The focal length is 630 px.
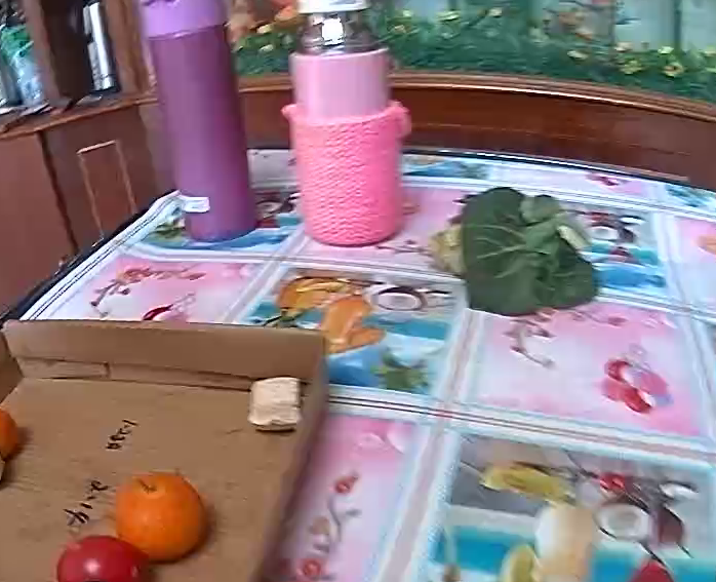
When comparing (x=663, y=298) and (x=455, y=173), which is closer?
(x=663, y=298)

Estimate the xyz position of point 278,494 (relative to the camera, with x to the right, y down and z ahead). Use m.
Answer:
(-0.027, 0.071, 0.211)

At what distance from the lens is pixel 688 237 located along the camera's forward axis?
1.550ft

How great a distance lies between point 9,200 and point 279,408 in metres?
1.471

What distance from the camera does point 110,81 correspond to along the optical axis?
1485 millimetres

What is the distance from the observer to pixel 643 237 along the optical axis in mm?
477

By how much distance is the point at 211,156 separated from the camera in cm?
48.1

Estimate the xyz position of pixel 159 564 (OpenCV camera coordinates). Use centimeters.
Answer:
(-7.7, 10.5, 22.1)

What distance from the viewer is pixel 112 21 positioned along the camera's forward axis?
4.409 feet

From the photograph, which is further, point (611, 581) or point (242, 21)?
point (242, 21)

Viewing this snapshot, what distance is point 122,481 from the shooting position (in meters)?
0.261

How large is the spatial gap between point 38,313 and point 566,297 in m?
0.361

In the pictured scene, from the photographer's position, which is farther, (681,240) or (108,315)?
(681,240)

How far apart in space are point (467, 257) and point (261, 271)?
0.488 feet

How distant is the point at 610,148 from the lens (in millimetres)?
1195

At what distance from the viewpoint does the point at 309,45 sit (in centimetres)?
42.2

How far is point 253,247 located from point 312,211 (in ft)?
0.182

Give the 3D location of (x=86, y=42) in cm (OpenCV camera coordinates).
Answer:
(-67.5, -69.1, 147.2)

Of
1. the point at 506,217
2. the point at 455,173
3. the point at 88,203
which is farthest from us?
the point at 88,203

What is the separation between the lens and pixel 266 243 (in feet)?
1.613

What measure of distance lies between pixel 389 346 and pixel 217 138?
229mm

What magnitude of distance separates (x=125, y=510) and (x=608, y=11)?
132.1 cm

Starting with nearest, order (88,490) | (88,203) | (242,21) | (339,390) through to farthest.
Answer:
(88,490), (339,390), (242,21), (88,203)
